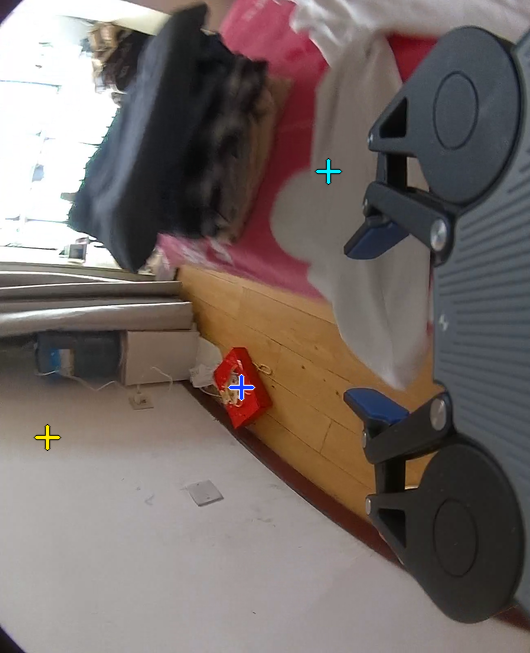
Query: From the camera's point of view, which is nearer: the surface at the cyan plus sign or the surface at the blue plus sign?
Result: surface at the cyan plus sign
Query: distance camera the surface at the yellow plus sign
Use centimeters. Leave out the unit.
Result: 72.5
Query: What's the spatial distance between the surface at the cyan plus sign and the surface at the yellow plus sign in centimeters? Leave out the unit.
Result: 105.1
